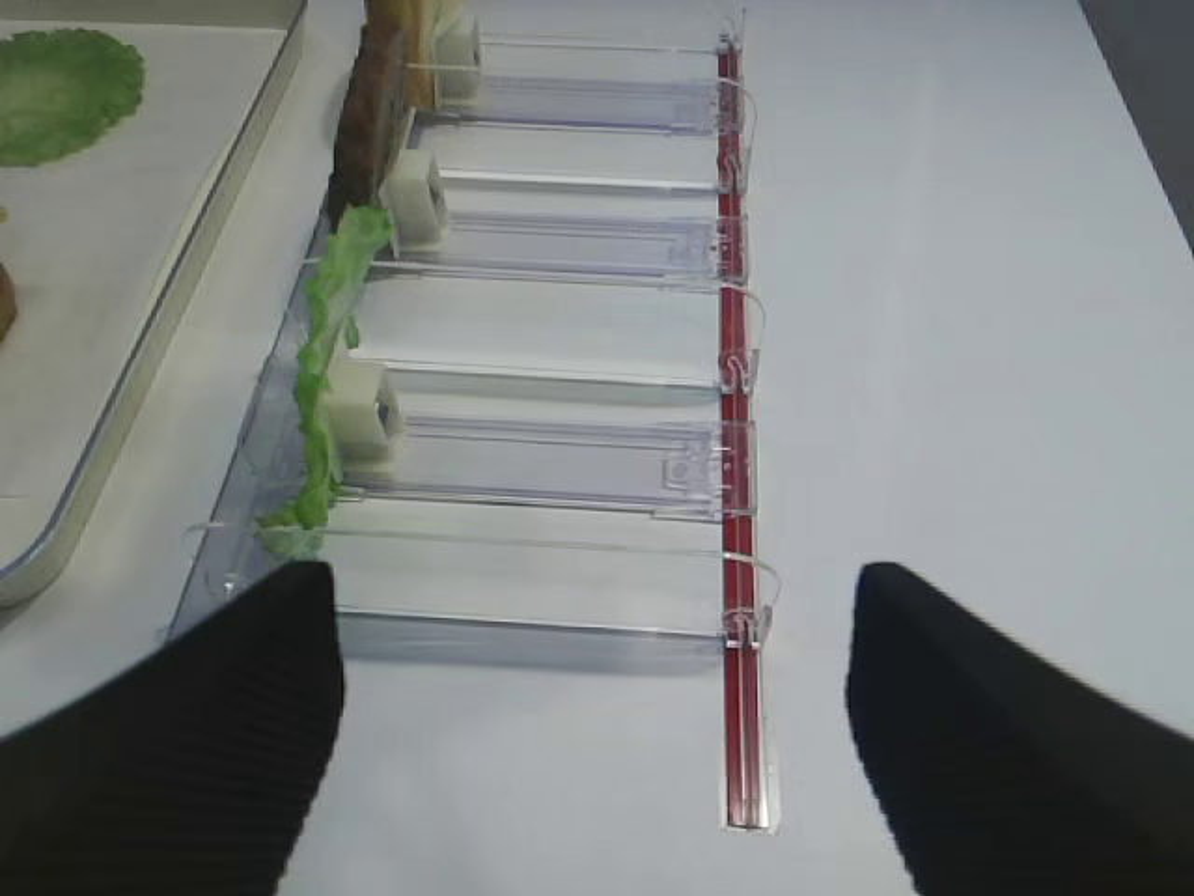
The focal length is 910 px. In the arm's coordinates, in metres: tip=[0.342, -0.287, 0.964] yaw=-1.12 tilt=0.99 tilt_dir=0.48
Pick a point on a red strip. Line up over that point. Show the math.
Red strip: at (743, 671)
Where the gripper would land: (621, 845)
Offset right in the image ≈ 0.040 m
Offset up in the image ≈ 0.051 m
Image right, in the arm's axes = (cos(yaw), sin(yaw)) = (cos(-1.12), sin(-1.12)) = (0.436, -0.900)
Image up, in the arm's axes = (-sin(yaw), cos(yaw)) = (0.900, 0.436)
Move = offset right · image right + offset up · image up = 0.040 · (0.436, -0.900) + 0.051 · (0.900, 0.436) = (0.063, -0.014) m
Goal = tip + move = (0.342, -0.287) + (0.063, -0.014) = (0.405, -0.301) m
Length of the move = √(0.063² + (-0.014)²) = 0.065 m
Lined up before moving (within 0.02 m)? 0.065 ≥ 0.02, so no
